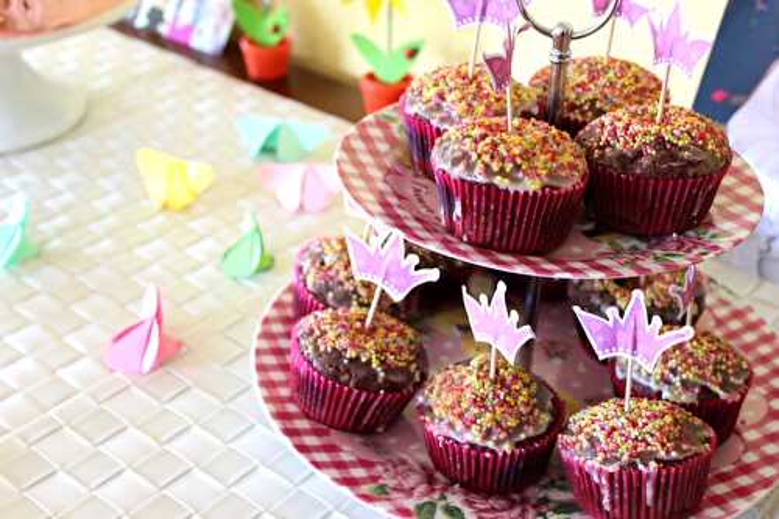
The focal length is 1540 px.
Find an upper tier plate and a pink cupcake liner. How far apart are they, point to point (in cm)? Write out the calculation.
Upper tier plate: pixel (583, 247), depth ≈ 74.6 cm
Pink cupcake liner: pixel (508, 214), depth ≈ 71.3 cm
Gap in the image plane ≈ 4.1 cm
Depth gap = 74.6 - 71.3 = 3.3 cm
Straight-line distance = √(gap in the image plane² + depth gap²) = √(4.1² + 3.3²) = 5.3 cm
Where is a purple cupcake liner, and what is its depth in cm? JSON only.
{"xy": [493, 460], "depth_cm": 73.1}
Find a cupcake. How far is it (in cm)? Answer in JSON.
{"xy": [638, 458], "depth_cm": 70.4}
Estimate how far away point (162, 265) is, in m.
0.95
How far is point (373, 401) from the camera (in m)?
0.77
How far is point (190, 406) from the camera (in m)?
0.83
